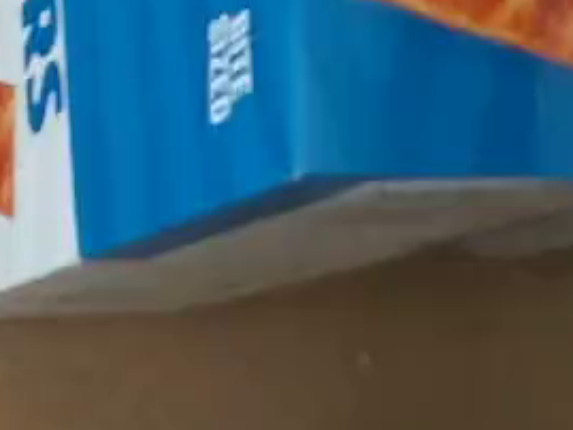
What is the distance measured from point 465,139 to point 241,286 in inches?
5.81

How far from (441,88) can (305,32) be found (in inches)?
0.66

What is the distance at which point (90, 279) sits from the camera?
0.245 metres

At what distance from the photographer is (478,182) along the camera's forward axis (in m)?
0.152

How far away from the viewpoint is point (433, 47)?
148 millimetres

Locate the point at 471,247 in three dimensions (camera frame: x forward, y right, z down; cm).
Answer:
(40.4, 5.7, 1.0)

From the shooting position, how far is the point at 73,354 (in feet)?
1.129

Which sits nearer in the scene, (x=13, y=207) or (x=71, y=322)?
(x=13, y=207)

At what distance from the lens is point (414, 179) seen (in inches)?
5.83

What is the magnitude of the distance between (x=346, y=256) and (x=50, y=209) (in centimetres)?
5.6

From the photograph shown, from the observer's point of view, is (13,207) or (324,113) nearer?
(324,113)

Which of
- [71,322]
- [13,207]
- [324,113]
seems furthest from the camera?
[71,322]

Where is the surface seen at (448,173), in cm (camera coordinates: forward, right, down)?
(14.6, 1.8, -0.5)

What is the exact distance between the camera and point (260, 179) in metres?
0.152

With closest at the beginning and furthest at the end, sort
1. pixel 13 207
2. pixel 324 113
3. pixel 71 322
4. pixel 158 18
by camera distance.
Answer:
pixel 324 113
pixel 158 18
pixel 13 207
pixel 71 322

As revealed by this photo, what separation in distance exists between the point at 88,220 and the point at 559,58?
0.278ft

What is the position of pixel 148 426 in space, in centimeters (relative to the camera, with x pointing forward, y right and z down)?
(35.0, -3.8, 5.9)

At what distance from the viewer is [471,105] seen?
0.149m

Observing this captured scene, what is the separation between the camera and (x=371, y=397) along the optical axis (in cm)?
38.6

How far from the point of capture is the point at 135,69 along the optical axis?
0.189 meters

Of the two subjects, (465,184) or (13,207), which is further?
(13,207)

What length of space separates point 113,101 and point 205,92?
3.3 centimetres

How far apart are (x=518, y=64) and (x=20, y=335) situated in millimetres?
217
